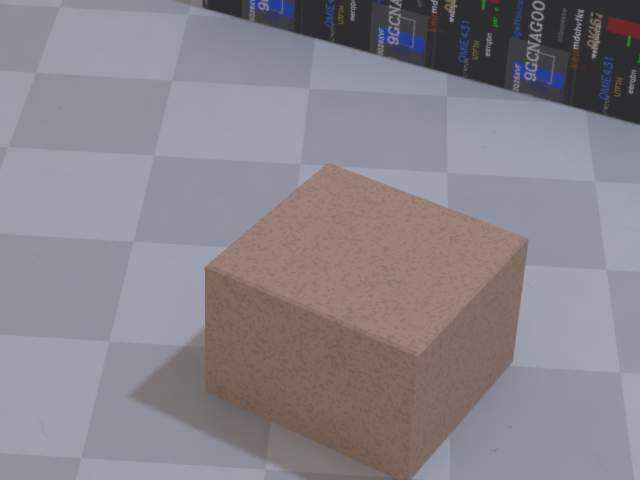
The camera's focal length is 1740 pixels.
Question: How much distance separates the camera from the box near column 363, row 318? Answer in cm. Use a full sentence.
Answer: From the lens, the box near column 363, row 318 is about 45.0 cm away.

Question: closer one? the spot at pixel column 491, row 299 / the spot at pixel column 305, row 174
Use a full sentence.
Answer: Between the spot at pixel column 491, row 299 and the spot at pixel column 305, row 174, the one closer to the camera is the spot at pixel column 491, row 299.

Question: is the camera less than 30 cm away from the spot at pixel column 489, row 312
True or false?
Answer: false

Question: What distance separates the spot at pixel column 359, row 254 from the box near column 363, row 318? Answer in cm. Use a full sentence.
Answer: Taking depth into account, the spot at pixel column 359, row 254 and the box near column 363, row 318 are 2.8 cm apart.

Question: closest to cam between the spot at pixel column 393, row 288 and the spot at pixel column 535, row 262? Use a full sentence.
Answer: Between the spot at pixel column 535, row 262 and the spot at pixel column 393, row 288, the nearer to the camera turns out to be the spot at pixel column 393, row 288.

